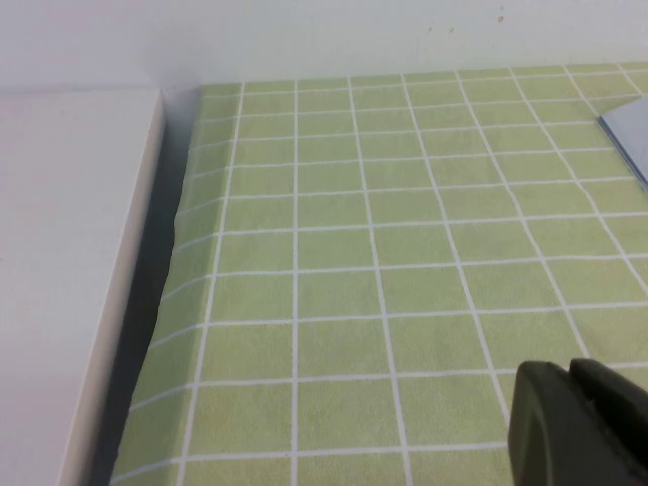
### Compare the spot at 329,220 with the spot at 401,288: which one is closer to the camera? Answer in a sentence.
Looking at the spot at 329,220 and the spot at 401,288, what sits nearer the lens is the spot at 401,288.

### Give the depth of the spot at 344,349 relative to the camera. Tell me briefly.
The depth of the spot at 344,349 is 322 millimeters.

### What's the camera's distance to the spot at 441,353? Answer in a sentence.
The picture puts the spot at 441,353 at a depth of 318 millimeters.

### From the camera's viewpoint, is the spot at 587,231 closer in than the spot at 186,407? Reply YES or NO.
NO

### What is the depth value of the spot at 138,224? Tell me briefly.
The spot at 138,224 is at a depth of 446 millimeters.

